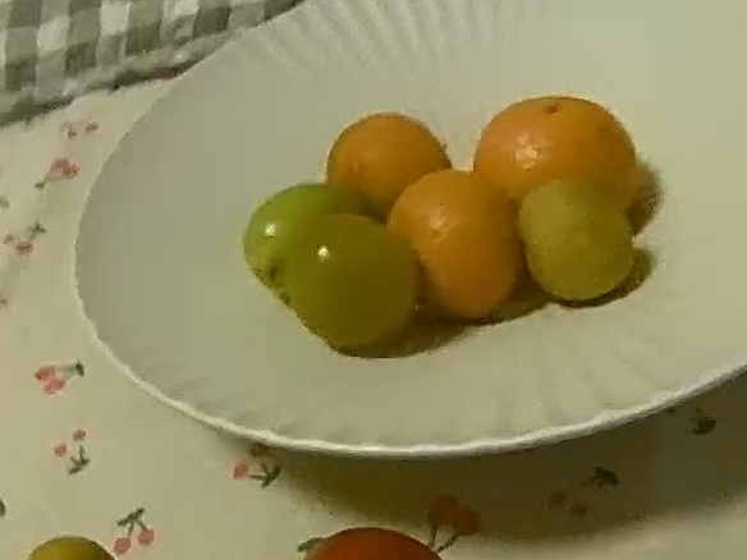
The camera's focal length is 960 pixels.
Q: If this photo were mirrored left to right, would the green fruit at 576,230 end up on the left half?
A: yes
Q: Looking at a see-through print of this image from behind, is the green fruit at 576,230 to the right or left of the yellow fruit at 456,219?
A: left
